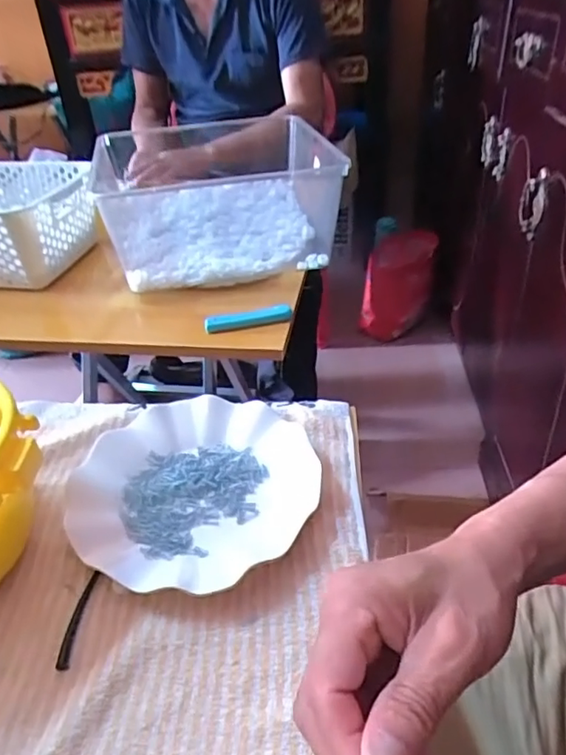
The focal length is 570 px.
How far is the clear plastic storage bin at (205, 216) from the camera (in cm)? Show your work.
Edges: (89, 190), (349, 164)
Real span ≈ 35.4 cm
Apparent span = √((349 − 89)² + (190 − 164)²) = 261 px
Distance from the camera = focal length × real span / apparent span = 570 × 35.4 / 261 = 77.3 cm
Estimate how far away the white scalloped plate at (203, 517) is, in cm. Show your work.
Edges: (66, 493), (321, 493)
Real span ≈ 19.3 cm
Apparent span = 321 − 66 = 255 px
Distance from the camera = focal length × real span / apparent span = 570 × 19.3 / 255 = 43.1 cm
